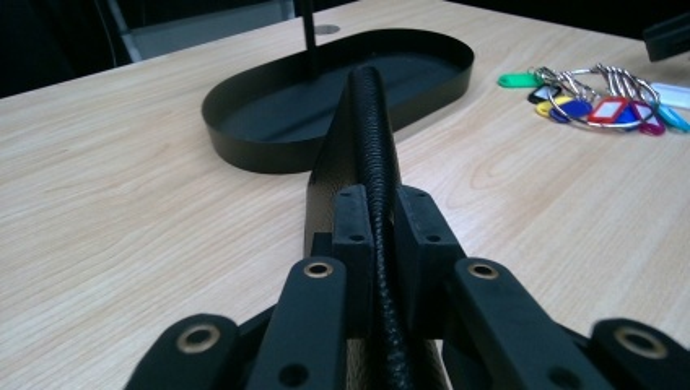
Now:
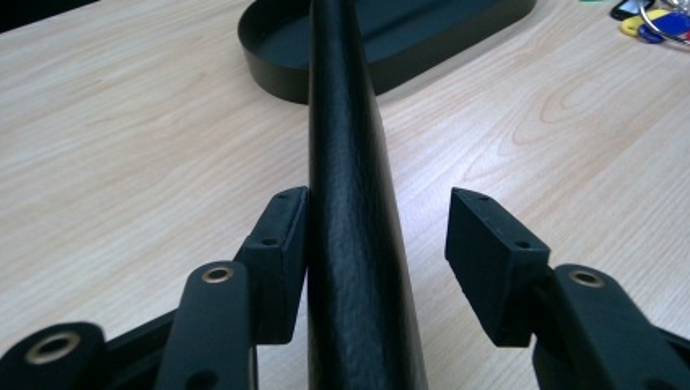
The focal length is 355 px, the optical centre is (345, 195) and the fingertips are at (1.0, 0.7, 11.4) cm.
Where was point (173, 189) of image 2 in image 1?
[125, 253]
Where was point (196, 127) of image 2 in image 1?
[155, 194]
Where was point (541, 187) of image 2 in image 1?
[469, 246]
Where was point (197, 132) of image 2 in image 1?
[156, 198]
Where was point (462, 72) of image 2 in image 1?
[404, 145]
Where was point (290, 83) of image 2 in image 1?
[248, 154]
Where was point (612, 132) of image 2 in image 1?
[531, 197]
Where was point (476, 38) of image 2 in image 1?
[417, 116]
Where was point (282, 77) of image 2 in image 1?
[241, 149]
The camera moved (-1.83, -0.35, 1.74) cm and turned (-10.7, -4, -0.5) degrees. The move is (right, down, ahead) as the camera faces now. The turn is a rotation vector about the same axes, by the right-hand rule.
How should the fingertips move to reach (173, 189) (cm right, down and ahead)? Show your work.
Match in image 1: (125, 253)
Lens distortion: small, but there's too little parallax to triangulate reliably
Estimated depth ≈ 22.3 cm
Right of the camera = (x - centre x) · depth / focal length = (173 - 345) · 22.3 / 355 = -10.8 cm
Down from the camera = (y - centre y) · depth / focal length = (189 - 195) · 22.3 / 355 = -0.4 cm
From the fingertips = (right, down, depth) - fingertips = (-10.8, -0.4, 22.3) - (1.0, 0.7, 11.4) = (-11.8, -1.1, 10.9) cm
Between the fingers? no
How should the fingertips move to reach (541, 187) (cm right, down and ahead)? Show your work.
Match in image 1: (469, 246)
Lens distortion: small
Corrected for the turn = (469, 246) rotated by (10.7, 4, 0.5) degrees = (496, 181)
Disparity in x = 496 - 541 = -45 px
Pixels from centre = 496 - 345 = 151 px
Depth = (focal length · move right - pixels from centre · move ahead) / disparity = (355 · (-1.83) - 151 · 1.74) / (-45) = (-649.65 - 262.74) / (-45) = -912.39 / (-45) = 20.3 cm
Right of the camera = (x - centre x) · depth / focal length = (541 - 345) · 20.3 / 355 = 11.2 cm
Down from the camera = (y - centre y) · depth / focal length = (187 - 195) · 20.3 / 355 = -0.5 cm
From the fingertips = (right, down, depth) - fingertips = (11.2, -0.5, 20.3) - (1.0, 0.7, 11.4) = (10.2, -1.2, 8.9) cm
Between the fingers? no
